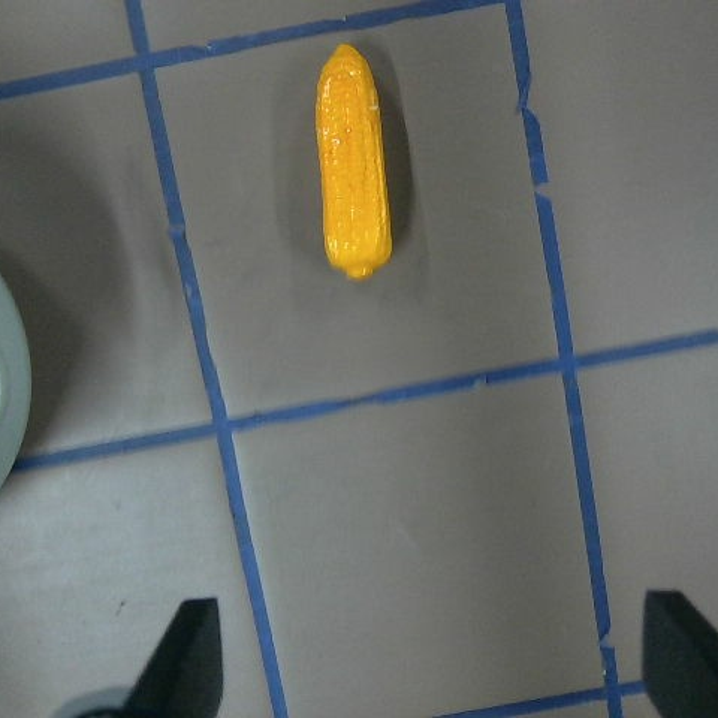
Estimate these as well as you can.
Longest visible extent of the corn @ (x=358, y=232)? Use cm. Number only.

13.9

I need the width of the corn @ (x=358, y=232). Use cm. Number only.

3.7

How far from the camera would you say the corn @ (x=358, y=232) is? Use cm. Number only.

41.2

